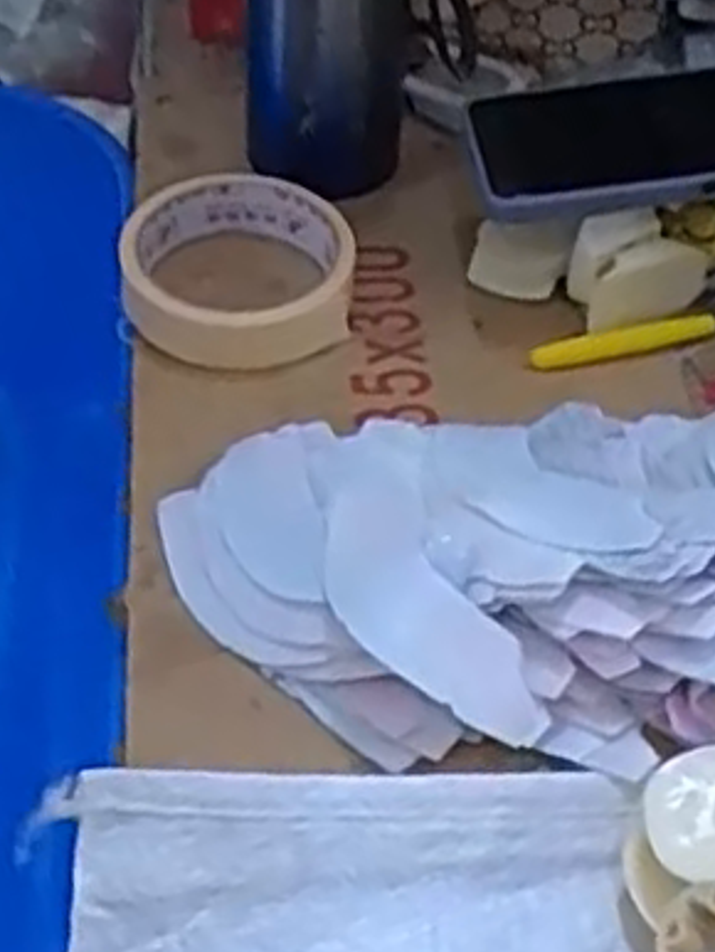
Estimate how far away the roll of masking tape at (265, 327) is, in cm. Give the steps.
Endpoints: (118, 263), (356, 263)
Actual span ≈ 9.8 cm
Span in pixels = 356 − 118 = 238 px
Focal length ≈ 1440 px
Depth = focal length × actual span ÷ span in pixels = 1440 × 9.8 ÷ 238 = 59.3 cm
